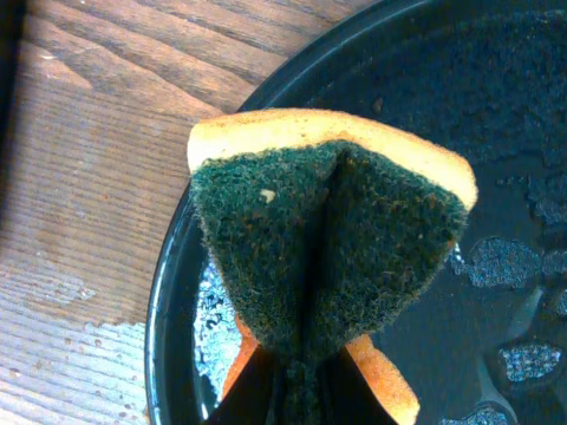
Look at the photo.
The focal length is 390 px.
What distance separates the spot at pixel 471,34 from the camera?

16.5 centimetres

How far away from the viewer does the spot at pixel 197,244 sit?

17.8 centimetres

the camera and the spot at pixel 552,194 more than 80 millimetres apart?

yes

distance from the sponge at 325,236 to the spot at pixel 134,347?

16.2 centimetres

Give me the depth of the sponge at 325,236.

7.6 centimetres

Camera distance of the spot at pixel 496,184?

17.5 centimetres

